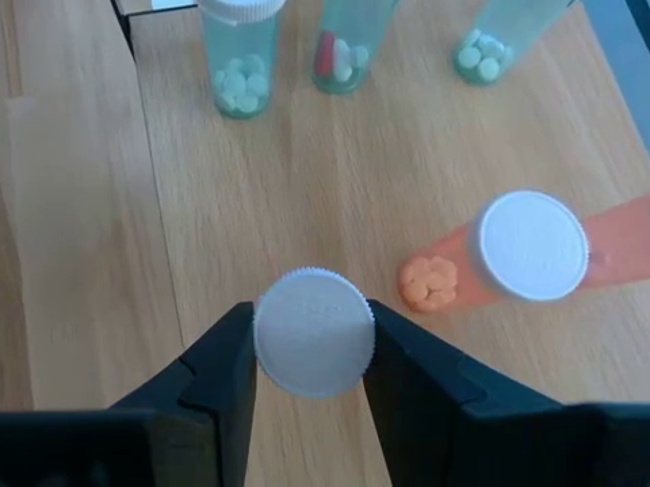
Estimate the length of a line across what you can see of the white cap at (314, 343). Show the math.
True size ≈ 2.7 cm
Edges: (314, 268), (314, 397)
Size in the image = 397 - 268 = 129 px
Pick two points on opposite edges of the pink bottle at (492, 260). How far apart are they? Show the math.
True size ≈ 2.2 cm
Edges: (487, 206), (496, 299)
Size in the image = sqrt((496 - 487)^2 + (299 - 206)^2) = 93 px
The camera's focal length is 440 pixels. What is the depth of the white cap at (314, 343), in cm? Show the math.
Distance from the camera = focal length * true size / size in the image = 440 * 2.7 / 129 = 9.2 cm
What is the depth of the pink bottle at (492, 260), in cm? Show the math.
Distance from the camera = focal length * true size / size in the image = 440 * 2.2 / 93 = 10.4 cm
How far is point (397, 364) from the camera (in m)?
0.079
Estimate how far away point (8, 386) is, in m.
0.279
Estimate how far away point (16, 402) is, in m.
0.277
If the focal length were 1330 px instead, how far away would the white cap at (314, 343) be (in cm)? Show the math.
Distance from the camera = focal length * true size / size in the image = 1330 * 2.7 / 129 = 27.8 cm
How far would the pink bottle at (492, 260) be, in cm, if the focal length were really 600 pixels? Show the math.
Distance from the camera = focal length * true size / size in the image = 600 * 2.2 / 93 = 14.2 cm
